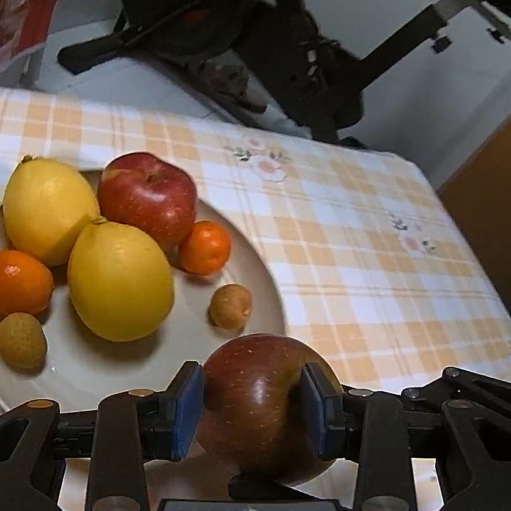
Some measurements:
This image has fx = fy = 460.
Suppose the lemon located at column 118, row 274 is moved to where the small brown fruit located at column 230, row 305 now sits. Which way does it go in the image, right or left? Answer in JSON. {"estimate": "right"}
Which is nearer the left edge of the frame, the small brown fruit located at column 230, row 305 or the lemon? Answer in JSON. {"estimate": "the lemon"}
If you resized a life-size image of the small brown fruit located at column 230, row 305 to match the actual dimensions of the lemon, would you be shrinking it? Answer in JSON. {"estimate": "no"}
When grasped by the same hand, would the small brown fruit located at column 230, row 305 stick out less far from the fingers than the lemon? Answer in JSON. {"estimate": "yes"}
